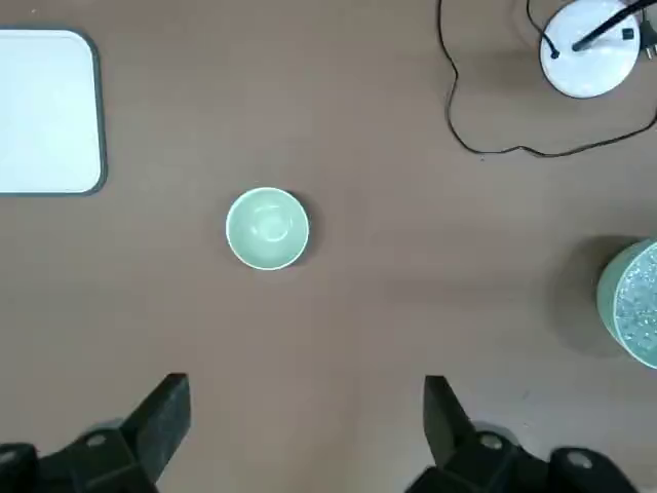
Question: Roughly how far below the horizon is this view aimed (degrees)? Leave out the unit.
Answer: 83

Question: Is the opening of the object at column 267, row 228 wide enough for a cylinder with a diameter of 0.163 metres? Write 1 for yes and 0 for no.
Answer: 0

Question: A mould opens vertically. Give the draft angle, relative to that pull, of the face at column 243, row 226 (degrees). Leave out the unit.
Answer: 50

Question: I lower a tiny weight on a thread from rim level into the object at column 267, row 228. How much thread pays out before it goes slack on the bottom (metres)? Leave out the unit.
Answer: 0.032

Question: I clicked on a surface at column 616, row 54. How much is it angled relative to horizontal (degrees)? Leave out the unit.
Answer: 3

